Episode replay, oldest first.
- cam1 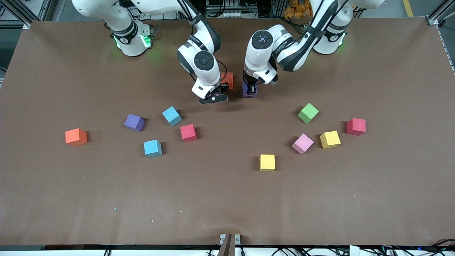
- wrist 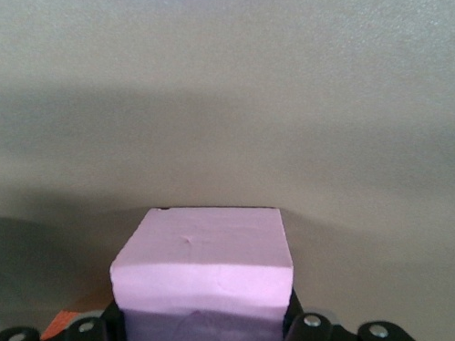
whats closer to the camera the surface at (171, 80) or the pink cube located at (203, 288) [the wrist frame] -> pink cube located at (203, 288)
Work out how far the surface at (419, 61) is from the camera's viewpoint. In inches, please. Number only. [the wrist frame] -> 5.9
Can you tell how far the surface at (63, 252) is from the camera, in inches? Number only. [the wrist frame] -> 7.6
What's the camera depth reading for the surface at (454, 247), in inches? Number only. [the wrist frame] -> 6.9
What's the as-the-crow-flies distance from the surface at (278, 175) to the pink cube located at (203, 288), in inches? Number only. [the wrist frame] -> 2.9
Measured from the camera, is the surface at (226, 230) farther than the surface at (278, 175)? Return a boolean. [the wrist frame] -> false
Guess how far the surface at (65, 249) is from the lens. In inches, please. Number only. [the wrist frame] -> 7.6
